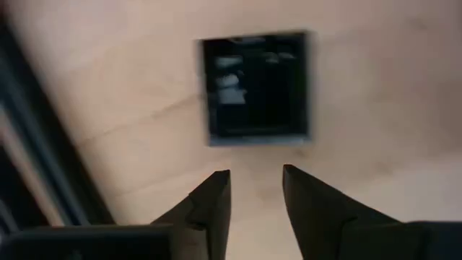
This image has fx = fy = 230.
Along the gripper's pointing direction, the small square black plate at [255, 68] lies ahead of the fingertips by 3 cm.
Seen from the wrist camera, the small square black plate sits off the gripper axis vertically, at 4 cm up.
